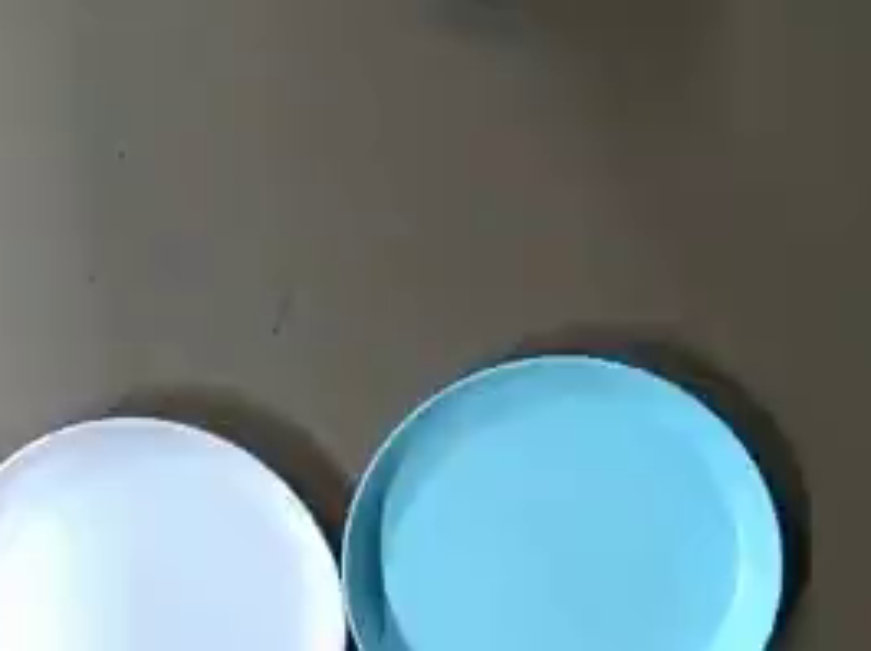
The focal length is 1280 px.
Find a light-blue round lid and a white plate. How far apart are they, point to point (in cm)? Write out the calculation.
Light-blue round lid: pixel (563, 567), depth ≈ 55.1 cm
White plate: pixel (139, 583), depth ≈ 57.4 cm
Offset across the image ≈ 18.6 cm
Depth offset = 57.4 − 55.1 = 2.3 cm
Straight-line distance = √(offset across the image² + depth offset²) = √(18.6² + 2.3²) = 18.7 cm
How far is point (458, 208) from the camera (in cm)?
53.7
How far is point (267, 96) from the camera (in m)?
0.539
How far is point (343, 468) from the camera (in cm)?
55.9
